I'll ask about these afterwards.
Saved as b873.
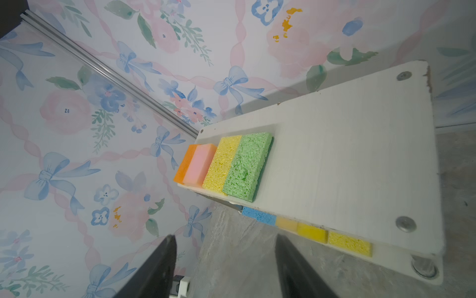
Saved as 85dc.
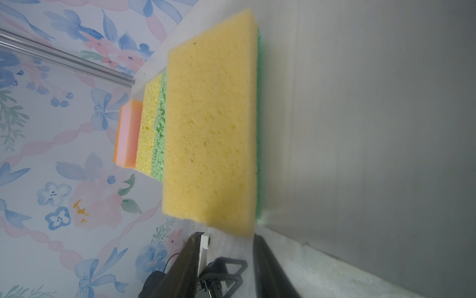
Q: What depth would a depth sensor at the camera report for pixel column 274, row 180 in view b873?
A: about 260 mm
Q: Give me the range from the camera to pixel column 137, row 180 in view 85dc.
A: about 686 mm
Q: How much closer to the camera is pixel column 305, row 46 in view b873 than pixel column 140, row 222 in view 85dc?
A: 311 mm
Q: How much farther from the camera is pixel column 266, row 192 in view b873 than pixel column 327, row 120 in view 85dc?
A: 183 mm
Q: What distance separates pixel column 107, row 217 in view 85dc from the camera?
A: about 605 mm
